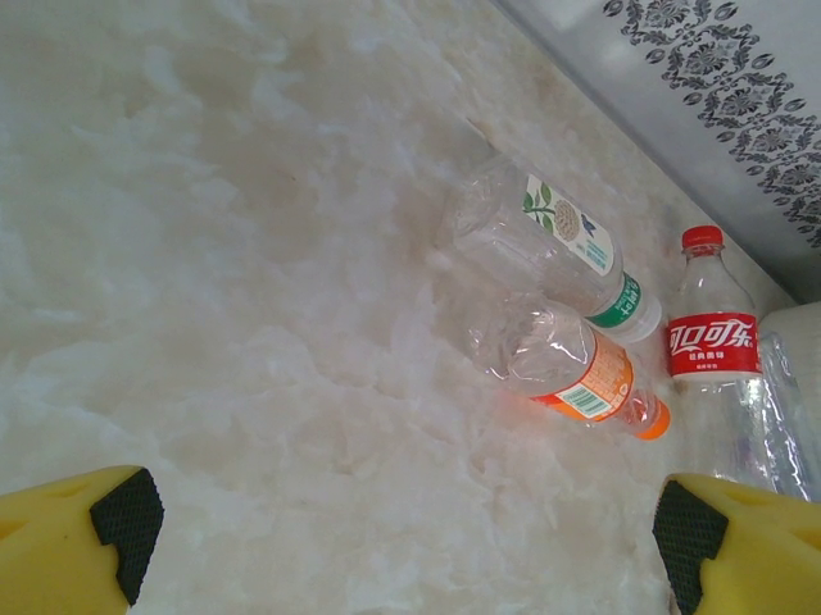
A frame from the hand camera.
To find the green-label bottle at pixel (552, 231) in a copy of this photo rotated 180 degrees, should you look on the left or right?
left
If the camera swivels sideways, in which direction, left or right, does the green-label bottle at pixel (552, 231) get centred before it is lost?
right
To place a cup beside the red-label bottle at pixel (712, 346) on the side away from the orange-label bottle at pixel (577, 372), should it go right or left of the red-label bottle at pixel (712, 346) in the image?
right
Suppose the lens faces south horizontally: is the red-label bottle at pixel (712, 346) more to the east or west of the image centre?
west
